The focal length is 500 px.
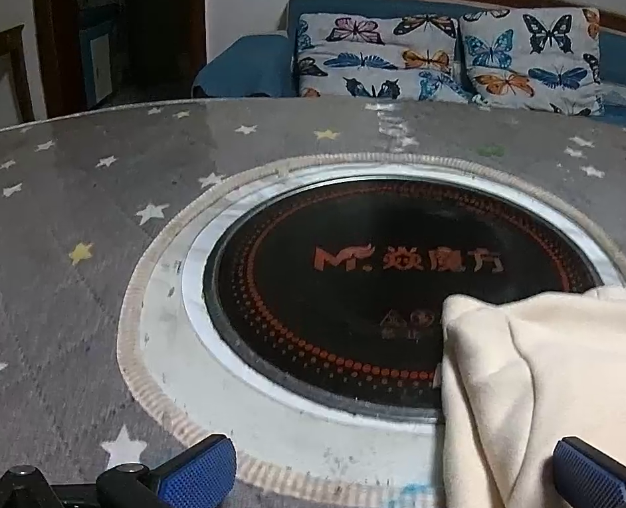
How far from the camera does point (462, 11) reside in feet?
5.89

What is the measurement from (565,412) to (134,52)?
12.586 ft

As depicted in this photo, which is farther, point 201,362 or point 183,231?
point 183,231

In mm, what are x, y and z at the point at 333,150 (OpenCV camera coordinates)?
(17, -91, 427)

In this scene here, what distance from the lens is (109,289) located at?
0.878 ft

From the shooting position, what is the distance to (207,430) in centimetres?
18.6

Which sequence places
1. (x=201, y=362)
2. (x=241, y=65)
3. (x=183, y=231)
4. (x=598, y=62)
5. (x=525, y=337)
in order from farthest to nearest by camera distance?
(x=598, y=62), (x=241, y=65), (x=183, y=231), (x=201, y=362), (x=525, y=337)

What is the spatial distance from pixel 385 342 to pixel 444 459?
0.07 metres

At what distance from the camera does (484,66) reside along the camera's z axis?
1763 millimetres

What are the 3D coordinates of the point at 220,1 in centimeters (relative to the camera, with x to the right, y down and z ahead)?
(-43.3, -109.7, 192.6)

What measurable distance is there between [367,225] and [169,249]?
12.8cm

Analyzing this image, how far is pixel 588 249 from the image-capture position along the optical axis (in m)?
0.30

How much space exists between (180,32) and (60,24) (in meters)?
1.26

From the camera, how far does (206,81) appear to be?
51.14 inches

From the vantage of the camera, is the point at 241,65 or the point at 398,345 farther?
the point at 241,65

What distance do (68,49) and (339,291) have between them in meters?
2.55

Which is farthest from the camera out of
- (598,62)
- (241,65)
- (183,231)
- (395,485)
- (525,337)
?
(598,62)

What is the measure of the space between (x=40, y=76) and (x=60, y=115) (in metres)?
0.24

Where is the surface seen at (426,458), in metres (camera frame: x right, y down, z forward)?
(0.042, 0.077, 0.172)

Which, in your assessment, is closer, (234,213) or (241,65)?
(234,213)

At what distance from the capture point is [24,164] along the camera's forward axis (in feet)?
1.51

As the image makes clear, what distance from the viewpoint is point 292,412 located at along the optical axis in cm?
19.5

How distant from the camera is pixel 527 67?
1738mm
